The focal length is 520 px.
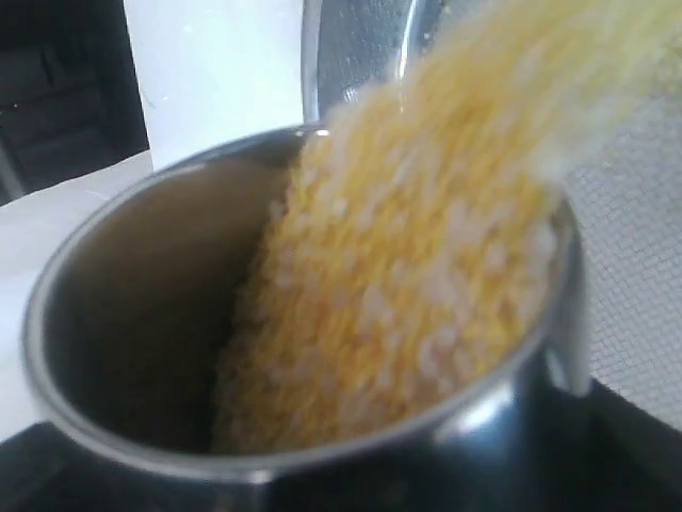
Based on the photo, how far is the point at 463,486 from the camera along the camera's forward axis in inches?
2.43

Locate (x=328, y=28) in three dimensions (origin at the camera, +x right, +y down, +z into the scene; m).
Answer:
(-0.003, -0.066, 0.170)

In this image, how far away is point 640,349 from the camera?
16.2 cm

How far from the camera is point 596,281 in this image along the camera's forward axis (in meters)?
0.168

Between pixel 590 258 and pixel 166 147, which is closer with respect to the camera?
pixel 590 258

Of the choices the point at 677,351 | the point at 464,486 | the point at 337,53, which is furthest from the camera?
the point at 337,53

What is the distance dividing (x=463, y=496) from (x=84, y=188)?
2.349 ft

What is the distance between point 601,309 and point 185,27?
0.324 metres

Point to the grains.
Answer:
(426, 268)

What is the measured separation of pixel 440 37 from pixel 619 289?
0.099m

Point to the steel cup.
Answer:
(129, 321)

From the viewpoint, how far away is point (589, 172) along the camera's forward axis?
0.159 metres

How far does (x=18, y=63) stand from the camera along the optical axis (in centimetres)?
167.1

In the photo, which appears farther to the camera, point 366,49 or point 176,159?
point 176,159

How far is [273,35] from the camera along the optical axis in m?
0.278

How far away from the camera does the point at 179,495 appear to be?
0.191 ft

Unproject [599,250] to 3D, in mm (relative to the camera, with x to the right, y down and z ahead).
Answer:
(81, 6, 166)

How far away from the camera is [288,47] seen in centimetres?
27.1

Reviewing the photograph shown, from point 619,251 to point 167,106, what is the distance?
1.374 feet
